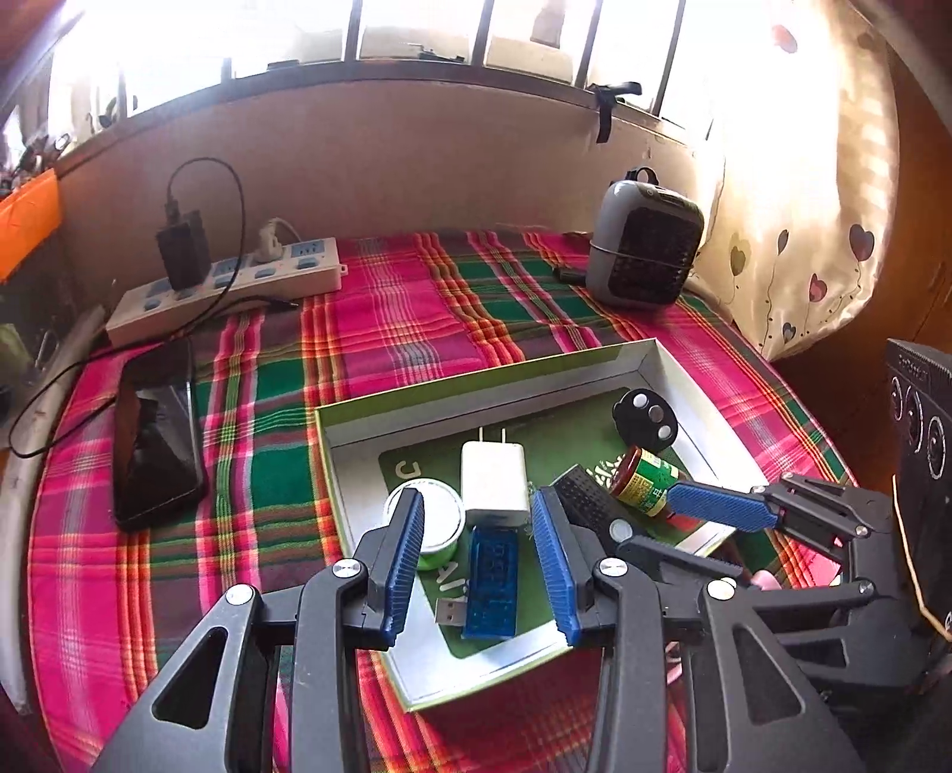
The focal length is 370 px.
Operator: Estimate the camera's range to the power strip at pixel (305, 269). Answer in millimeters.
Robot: I'd say 285 mm.
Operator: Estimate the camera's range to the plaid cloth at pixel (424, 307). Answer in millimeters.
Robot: I'd say 309 mm.
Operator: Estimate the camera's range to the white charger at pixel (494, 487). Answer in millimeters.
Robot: I'd say 174 mm.
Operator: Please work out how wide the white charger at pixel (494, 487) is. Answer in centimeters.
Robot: My estimate is 3.2 cm.
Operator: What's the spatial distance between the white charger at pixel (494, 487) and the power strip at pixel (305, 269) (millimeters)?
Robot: That's roughly 252 mm.
